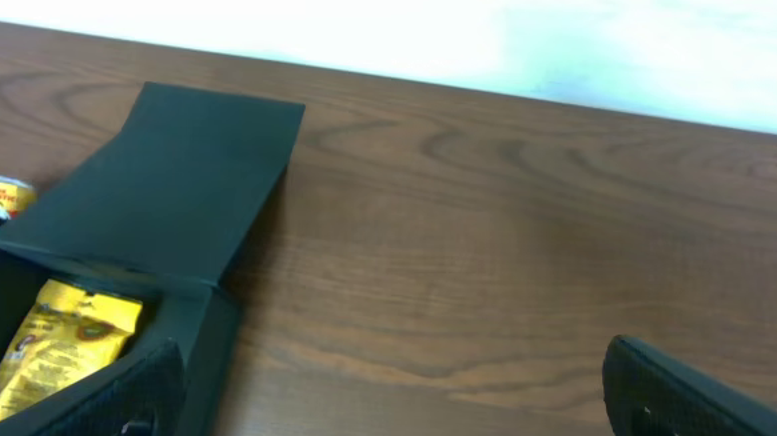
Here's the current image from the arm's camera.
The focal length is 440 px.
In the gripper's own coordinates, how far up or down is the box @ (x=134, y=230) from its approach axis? Down: 10.2cm
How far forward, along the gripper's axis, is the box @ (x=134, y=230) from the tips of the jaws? 26.9cm
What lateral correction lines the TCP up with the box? Left: 22.7cm
